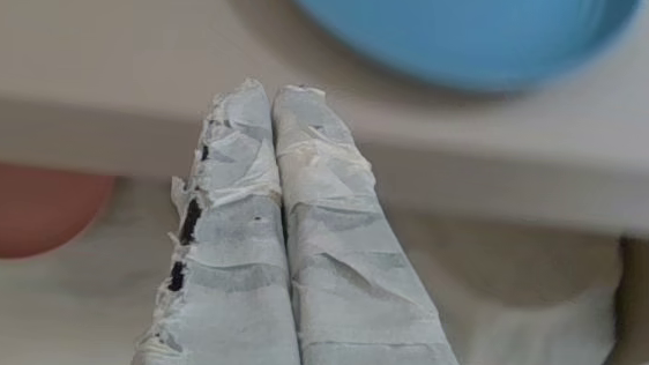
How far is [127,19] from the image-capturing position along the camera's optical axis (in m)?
0.343

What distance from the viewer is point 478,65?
1.207ft

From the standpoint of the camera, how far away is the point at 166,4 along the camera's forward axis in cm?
35.2

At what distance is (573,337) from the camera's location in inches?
33.37

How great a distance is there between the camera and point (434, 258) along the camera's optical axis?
0.825 m

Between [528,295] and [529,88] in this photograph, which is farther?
[528,295]

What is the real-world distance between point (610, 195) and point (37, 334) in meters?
0.549

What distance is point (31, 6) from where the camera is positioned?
13.13 inches

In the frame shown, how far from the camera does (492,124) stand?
369mm

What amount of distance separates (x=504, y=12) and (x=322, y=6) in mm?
96

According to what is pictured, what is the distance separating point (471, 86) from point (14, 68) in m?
0.207

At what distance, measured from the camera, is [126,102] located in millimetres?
327

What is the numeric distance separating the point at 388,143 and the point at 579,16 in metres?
0.123

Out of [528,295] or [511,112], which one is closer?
[511,112]

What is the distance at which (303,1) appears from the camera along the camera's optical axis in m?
0.340

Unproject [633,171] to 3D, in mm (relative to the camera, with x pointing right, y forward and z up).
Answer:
(146, 388, 6)

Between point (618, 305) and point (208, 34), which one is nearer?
point (208, 34)

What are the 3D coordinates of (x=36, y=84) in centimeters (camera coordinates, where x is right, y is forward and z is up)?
(-12.8, 31.9, 4.4)

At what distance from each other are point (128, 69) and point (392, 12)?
132 mm

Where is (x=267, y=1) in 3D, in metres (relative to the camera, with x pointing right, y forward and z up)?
(-0.029, 0.366, 0.089)

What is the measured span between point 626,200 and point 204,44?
23.1 centimetres
